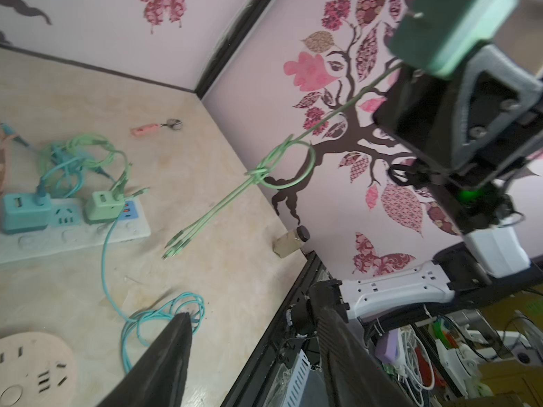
- distance camera the point at column 75, row 276
a. 7.1 inches
b. 11.9 inches
- b
- which of the teal plug at column 24, row 210 and the mint plug at column 103, row 210 does the camera see from farther away
a. the mint plug
b. the teal plug
- a
- How far into the scene is the power strip at column 26, row 243, counting from the camera?
a. 1.7 inches
b. 5.6 inches
c. 10.1 inches
d. 3.1 inches
- c
- Which object has the greater depth, the point at column 220, row 29 or the point at column 43, row 336?
a. the point at column 220, row 29
b. the point at column 43, row 336
- a
